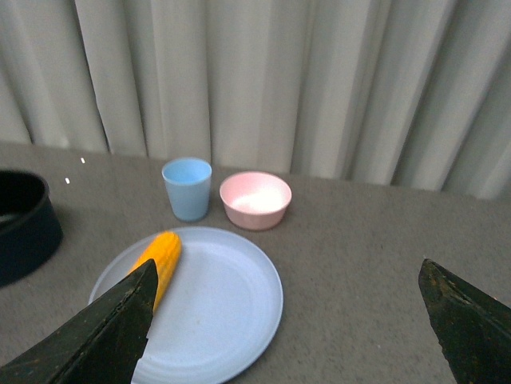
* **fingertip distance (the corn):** 340 mm
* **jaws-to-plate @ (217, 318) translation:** 54 mm to the left, then 247 mm down, then 180 mm forward
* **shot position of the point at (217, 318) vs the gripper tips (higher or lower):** lower
